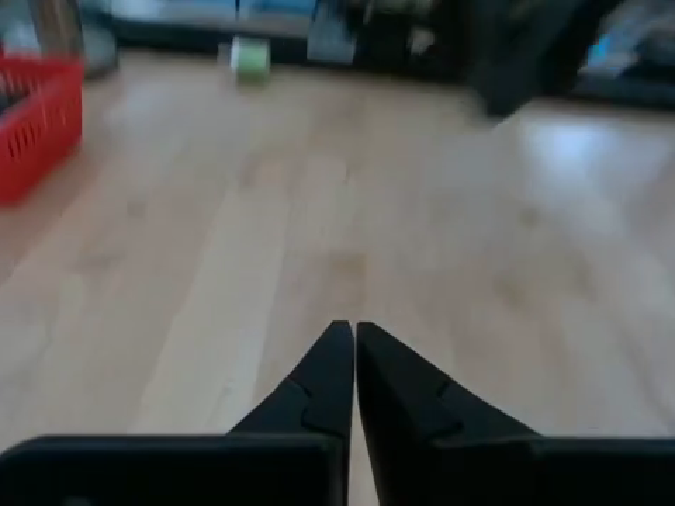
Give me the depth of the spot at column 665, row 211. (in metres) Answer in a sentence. The spot at column 665, row 211 sits 0.352 m from the camera.
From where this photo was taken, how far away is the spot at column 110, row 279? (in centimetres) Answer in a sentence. The spot at column 110, row 279 sits 23.6 cm from the camera.
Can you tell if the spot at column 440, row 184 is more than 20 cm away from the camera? Yes
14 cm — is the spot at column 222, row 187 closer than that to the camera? No
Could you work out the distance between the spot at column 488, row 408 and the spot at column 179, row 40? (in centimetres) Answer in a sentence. As the crow flies, the spot at column 488, row 408 to the spot at column 179, row 40 is 51.5 cm.
